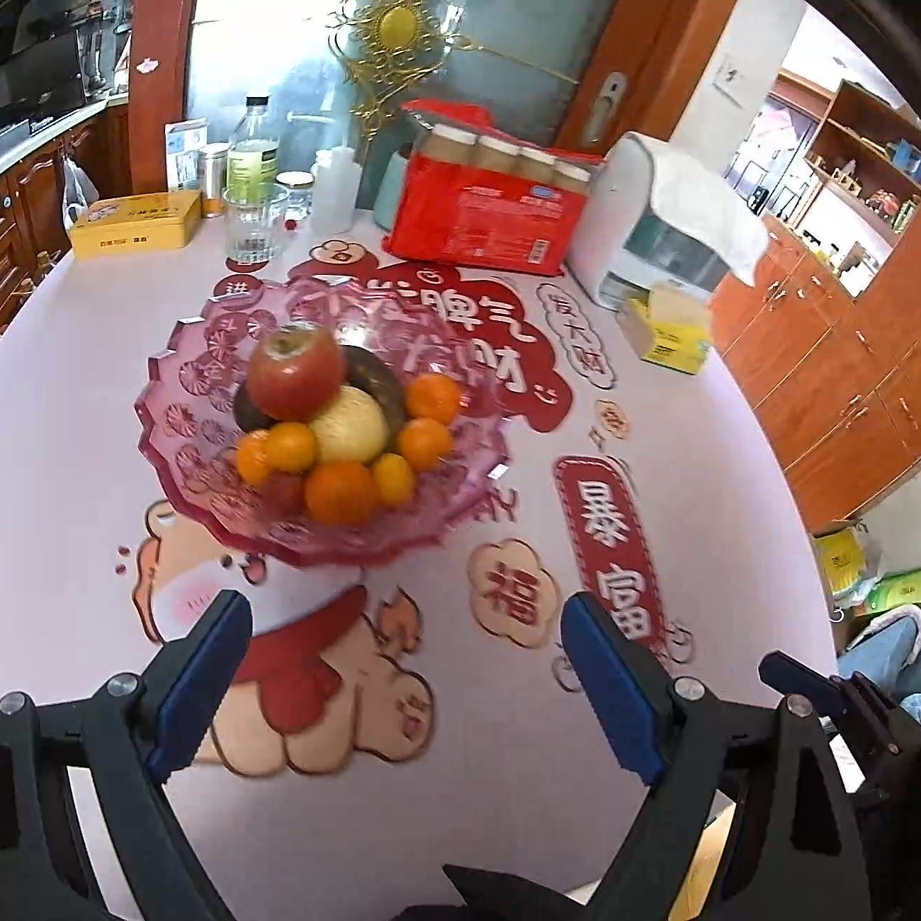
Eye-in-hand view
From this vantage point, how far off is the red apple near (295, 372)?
The red apple near (295, 372) sits about 9.8 in away.

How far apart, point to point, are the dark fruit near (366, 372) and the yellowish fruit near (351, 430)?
That's roughly 3.5 in.

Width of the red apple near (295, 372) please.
Looks like 2.5 in.

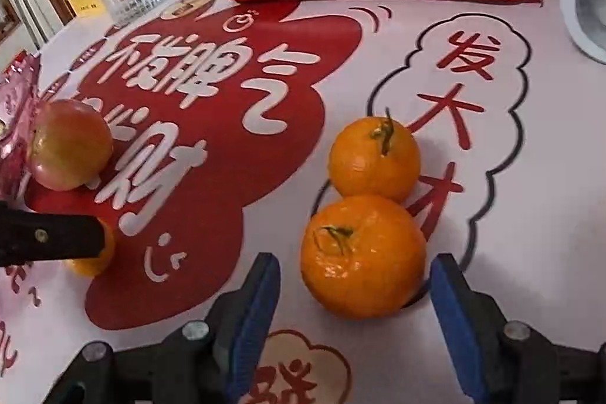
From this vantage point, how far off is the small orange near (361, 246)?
The small orange near (361, 246) sits about 4.3 in away.

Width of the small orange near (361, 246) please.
Looks like 1.7 in.

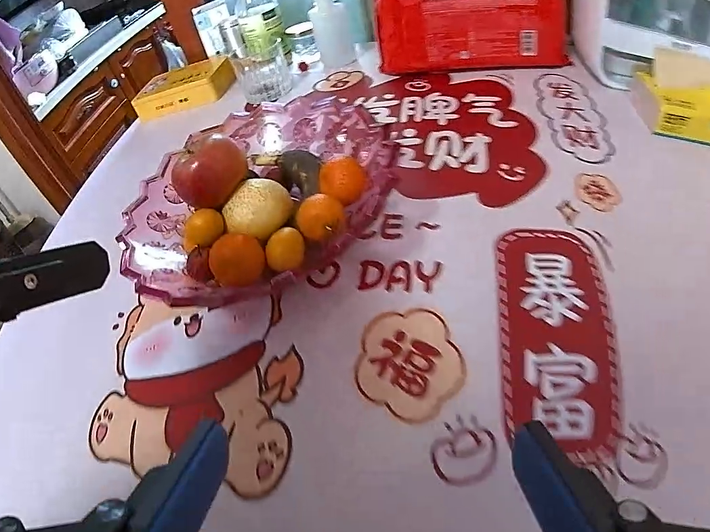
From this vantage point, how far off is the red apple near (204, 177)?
The red apple near (204, 177) sits about 12.0 in away.

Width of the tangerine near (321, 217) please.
Looks like 1.6 in.

